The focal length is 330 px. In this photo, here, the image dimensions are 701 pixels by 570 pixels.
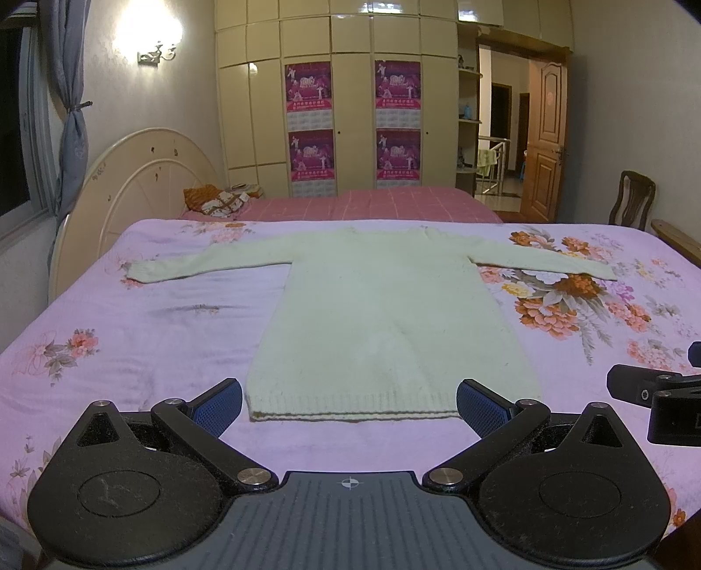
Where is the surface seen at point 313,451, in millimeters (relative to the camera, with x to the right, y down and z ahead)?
(-38, 164, 332)

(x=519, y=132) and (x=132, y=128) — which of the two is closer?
(x=132, y=128)

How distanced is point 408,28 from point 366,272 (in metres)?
2.692

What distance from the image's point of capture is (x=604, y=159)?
2051mm

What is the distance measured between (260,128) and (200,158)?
0.757 metres

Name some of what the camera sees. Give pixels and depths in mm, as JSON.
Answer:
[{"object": "floral bed", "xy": [145, 333], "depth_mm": 489}]

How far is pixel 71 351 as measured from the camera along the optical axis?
42.6cm

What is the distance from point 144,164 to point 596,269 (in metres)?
1.956

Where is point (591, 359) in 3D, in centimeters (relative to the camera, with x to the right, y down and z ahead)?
(39.3, 9.3, 41.7)

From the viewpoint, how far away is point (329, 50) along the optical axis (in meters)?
2.180

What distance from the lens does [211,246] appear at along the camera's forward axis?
78.0 cm

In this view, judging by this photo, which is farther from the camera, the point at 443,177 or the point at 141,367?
the point at 443,177

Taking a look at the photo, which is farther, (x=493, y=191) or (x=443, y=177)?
(x=493, y=191)

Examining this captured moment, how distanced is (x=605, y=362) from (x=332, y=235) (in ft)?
2.204

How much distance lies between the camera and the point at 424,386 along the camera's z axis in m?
0.406

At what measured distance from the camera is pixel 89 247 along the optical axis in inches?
40.42

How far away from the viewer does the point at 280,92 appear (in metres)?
2.390

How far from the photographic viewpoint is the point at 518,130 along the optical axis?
5.118m
